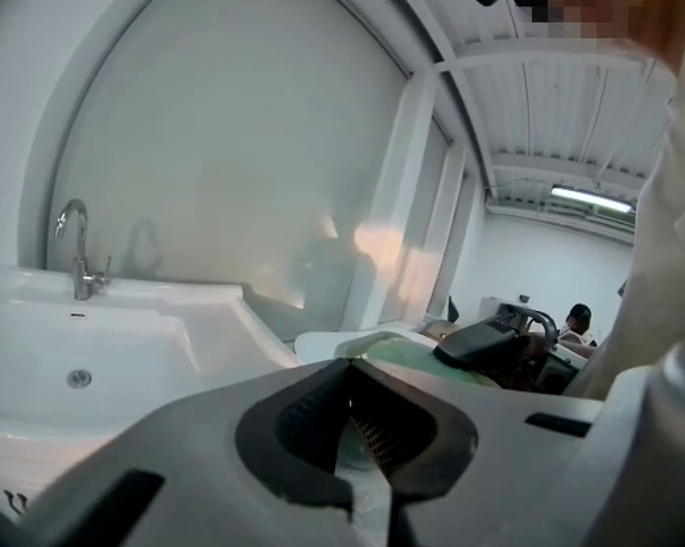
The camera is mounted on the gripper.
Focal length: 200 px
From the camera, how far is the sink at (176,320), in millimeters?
It's roughly 465 mm from the lens.
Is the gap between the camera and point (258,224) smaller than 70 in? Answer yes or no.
Yes
